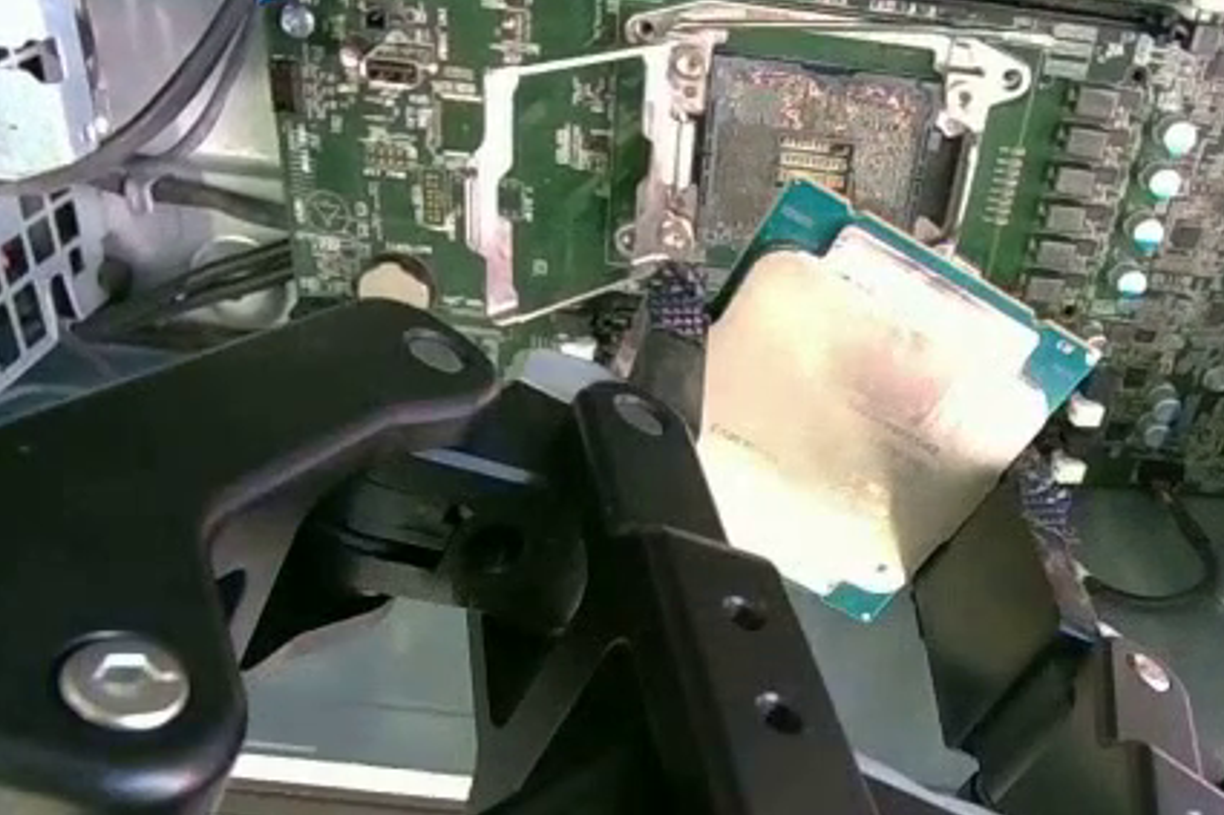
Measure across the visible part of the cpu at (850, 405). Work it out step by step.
True size: about 4.2 cm
Edge pixels: (712, 317), (987, 492)
Size in pixels = sqrt((987 - 712)^2 + (492 - 317)^2) = 326 px
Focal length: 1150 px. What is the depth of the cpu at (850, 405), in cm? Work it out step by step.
Distance from the camera = focal length * true size / size in pixels = 1150 * 4.2 / 326 = 14.8 cm
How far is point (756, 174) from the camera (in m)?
0.30
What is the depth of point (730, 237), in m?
0.31
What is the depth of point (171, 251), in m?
0.34
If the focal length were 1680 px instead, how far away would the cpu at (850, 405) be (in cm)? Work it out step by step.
Distance from the camera = focal length * true size / size in pixels = 1680 * 4.2 / 326 = 21.6 cm
